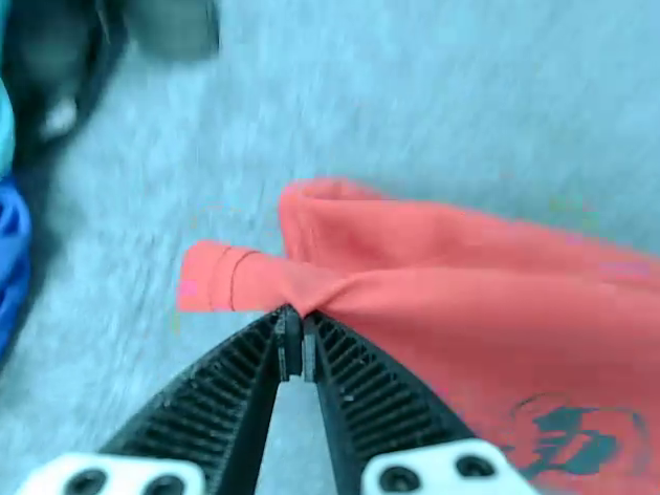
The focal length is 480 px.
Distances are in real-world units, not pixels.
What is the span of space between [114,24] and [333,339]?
0.268 meters

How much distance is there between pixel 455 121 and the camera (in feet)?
1.022

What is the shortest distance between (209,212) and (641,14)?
31.3 cm

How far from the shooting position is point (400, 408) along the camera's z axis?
0.091 meters

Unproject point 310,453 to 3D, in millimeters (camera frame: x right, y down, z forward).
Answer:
(-12, 130, 303)

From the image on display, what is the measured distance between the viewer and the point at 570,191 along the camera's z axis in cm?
31.7

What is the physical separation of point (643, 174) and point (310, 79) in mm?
229

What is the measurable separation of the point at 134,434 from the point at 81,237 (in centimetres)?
24.4

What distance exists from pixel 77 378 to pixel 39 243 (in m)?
0.086

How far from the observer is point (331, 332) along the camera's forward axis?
0.121m

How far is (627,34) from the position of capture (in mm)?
316

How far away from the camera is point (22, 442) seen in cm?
29.0

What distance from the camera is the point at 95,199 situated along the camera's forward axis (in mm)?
295

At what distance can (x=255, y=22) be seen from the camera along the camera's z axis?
298 mm

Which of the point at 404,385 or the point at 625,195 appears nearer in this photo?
the point at 404,385

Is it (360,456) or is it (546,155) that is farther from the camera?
(546,155)

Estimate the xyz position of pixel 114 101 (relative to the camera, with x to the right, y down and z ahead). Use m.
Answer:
(-0.131, -0.089, 0.288)

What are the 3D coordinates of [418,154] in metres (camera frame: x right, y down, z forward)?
(0.058, -0.060, 0.311)

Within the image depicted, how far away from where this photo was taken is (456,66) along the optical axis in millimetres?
309

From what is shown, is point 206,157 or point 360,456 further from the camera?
point 206,157

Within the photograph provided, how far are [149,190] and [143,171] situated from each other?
1.2 centimetres
